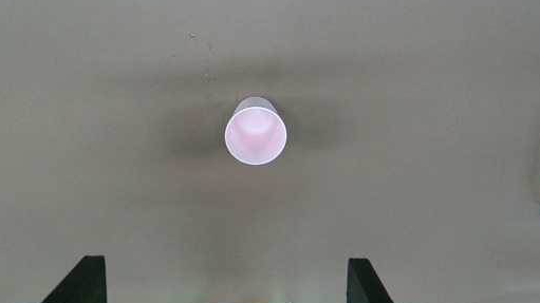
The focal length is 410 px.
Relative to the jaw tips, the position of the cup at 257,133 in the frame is higher.
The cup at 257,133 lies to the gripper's right.
